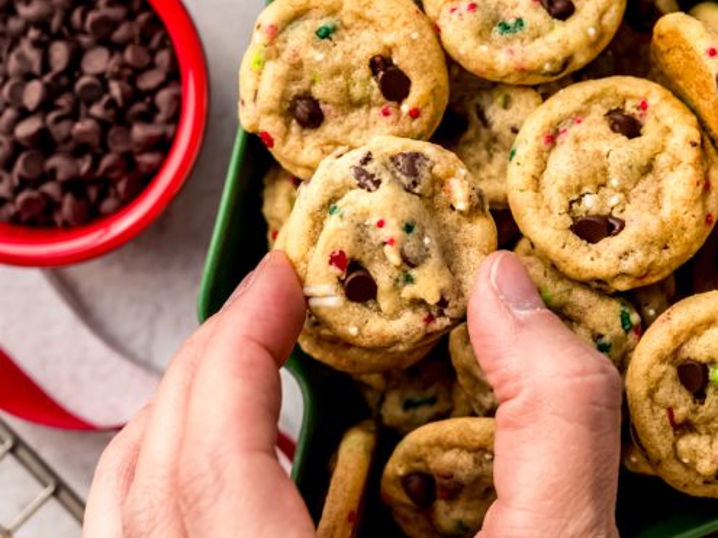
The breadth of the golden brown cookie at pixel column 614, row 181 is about 4.4 centimetres.
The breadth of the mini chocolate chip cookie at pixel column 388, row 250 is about 4.6 centimetres.
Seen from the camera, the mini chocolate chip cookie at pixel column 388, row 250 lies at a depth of 41.7 centimetres.
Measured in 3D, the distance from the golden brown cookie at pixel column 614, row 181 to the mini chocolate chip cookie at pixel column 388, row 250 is 5.1 centimetres.
